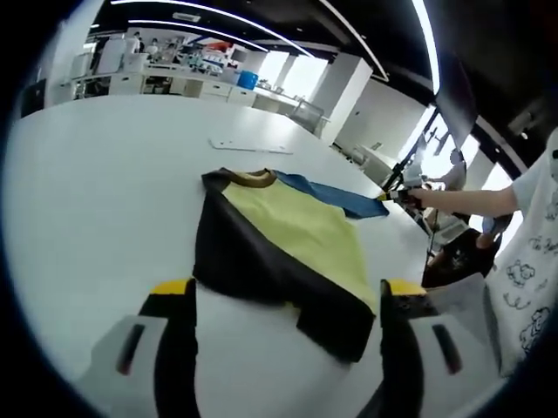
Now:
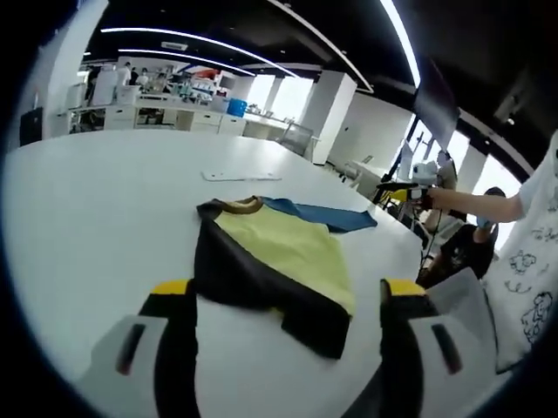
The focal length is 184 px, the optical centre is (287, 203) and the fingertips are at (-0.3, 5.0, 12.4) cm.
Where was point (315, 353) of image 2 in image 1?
[331, 356]
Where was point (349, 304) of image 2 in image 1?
[370, 301]
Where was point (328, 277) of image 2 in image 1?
[346, 267]
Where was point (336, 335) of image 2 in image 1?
[357, 337]
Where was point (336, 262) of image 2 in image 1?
[354, 250]
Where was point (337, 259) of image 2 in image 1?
[355, 248]
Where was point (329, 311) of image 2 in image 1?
[349, 308]
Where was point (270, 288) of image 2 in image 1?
[287, 279]
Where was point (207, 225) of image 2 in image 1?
[213, 198]
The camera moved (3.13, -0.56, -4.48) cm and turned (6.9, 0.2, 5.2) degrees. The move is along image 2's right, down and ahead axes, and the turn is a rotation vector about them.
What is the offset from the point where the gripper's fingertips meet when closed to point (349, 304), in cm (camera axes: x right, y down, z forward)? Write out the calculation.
In image 1: (370, 301)
Lens distortion: too large to triangulate
Depth by eye ~ 24.0 cm
Right of the camera ~ 9.5 cm
Down from the camera ~ 15.5 cm
Offset = (right, down, depth) - fingertips = (9.5, 15.5, 24.0) - (-0.3, 5.0, 12.4) = (9.8, 10.5, 11.6) cm
Between the fingers? no
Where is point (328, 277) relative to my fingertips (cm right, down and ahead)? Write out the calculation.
In image 1: (346, 267)
Lens distortion: too large to triangulate
Depth by eye ~ 30.8 cm
Right of the camera ~ 7.5 cm
Down from the camera ~ 13.3 cm
Offset = (right, down, depth) - fingertips = (7.5, 13.3, 30.8) - (-0.3, 5.0, 12.4) = (7.8, 8.3, 18.4) cm
Between the fingers? no
